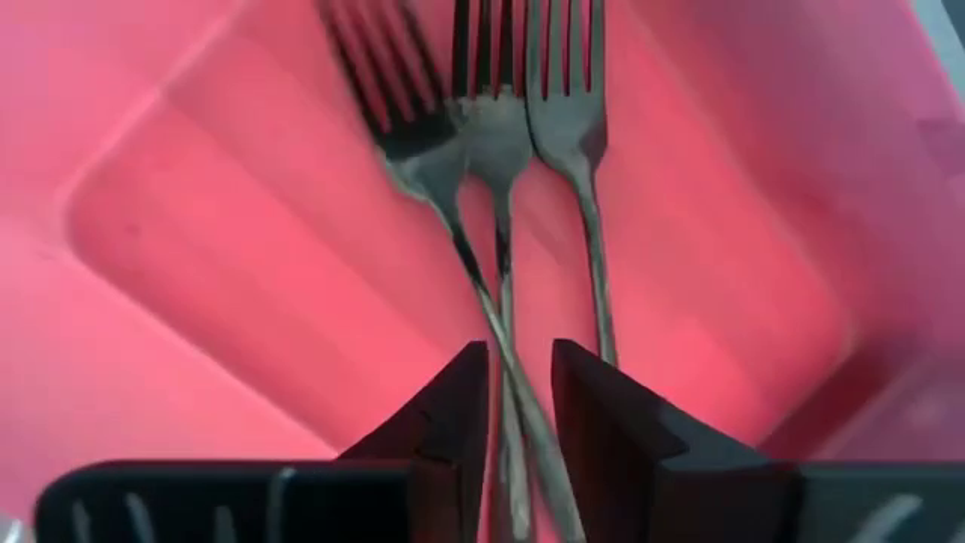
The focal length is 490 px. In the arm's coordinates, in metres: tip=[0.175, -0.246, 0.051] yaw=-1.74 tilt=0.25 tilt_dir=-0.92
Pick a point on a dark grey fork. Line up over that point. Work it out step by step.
Dark grey fork: pixel (567, 107)
Where the gripper would land: (484, 304)
Gap right in the picture ≈ 0.025 m
Gap up in the picture ≈ 0.062 m
Picture right, in the arm's axes = (cos(yaw), sin(yaw)) = (cos(-1.74), sin(-1.74)) = (-0.168, -0.986)
Picture up, in the arm's axes = (-sin(yaw), cos(yaw)) = (0.986, -0.168)
Move = gap right * picture right + gap up * picture up = 0.025 * (-0.168, -0.986) + 0.062 * (0.986, -0.168) = (0.057, -0.035) m
New position = tip + move = (0.175, -0.246) + (0.057, -0.035) = (0.232, -0.281) m
Distance to move = sqrt(0.057^2 + (-0.035)^2) = 0.067 m
Lined up to begin with (within 0.02 m)? 0.067 >= 0.02, so no
